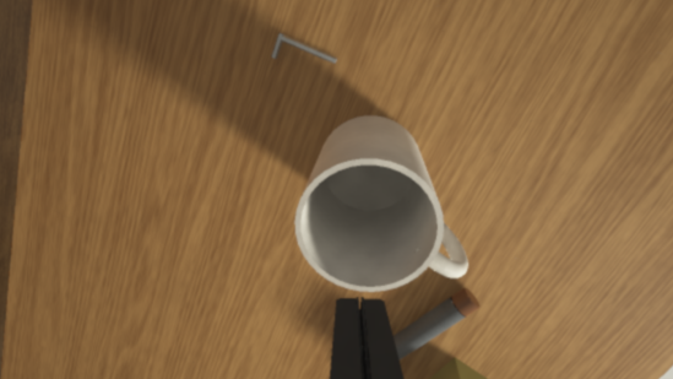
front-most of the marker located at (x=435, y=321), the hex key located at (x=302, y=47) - The hex key.
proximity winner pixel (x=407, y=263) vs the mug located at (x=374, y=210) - Pixel (x=407, y=263).
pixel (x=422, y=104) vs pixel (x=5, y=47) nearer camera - Pixel (x=422, y=104).
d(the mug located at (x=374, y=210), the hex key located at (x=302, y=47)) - 5.0 inches.
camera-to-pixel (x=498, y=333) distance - 13.5 inches.
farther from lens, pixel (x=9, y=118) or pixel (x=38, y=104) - Pixel (x=9, y=118).
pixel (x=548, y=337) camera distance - 13.4 inches.
